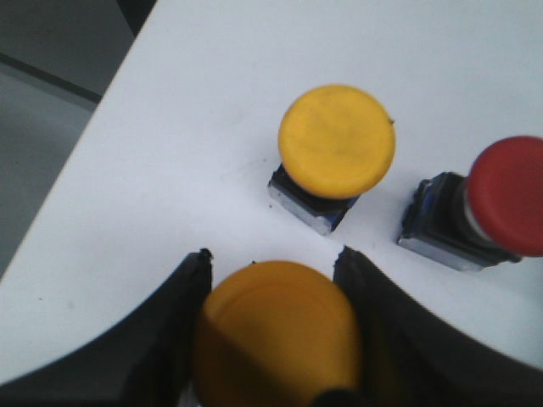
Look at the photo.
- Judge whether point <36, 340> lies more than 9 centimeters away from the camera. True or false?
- True.
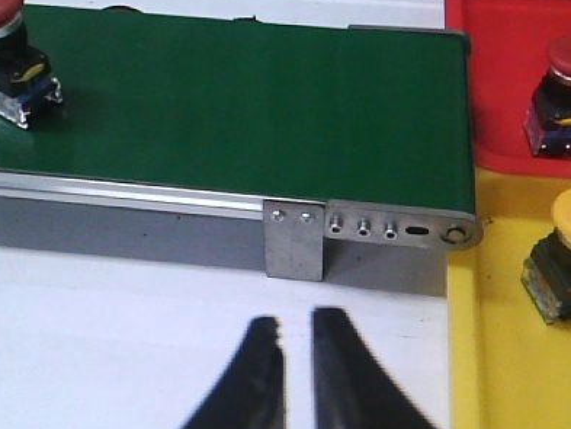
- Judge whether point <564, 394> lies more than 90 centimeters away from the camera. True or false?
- False.
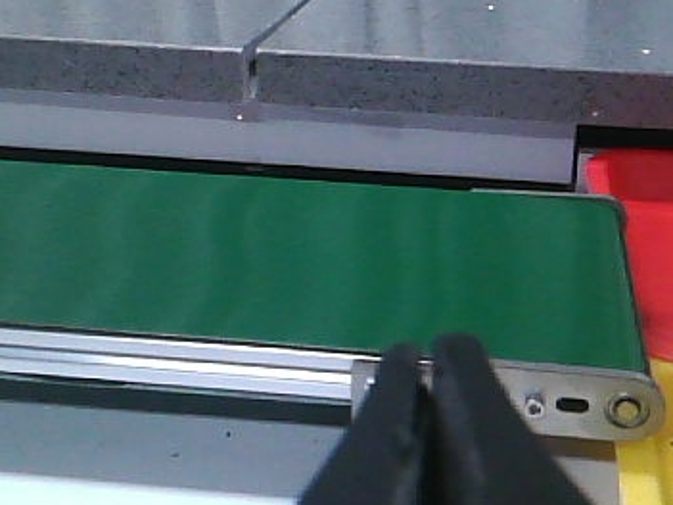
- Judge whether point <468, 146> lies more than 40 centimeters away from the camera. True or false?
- True.
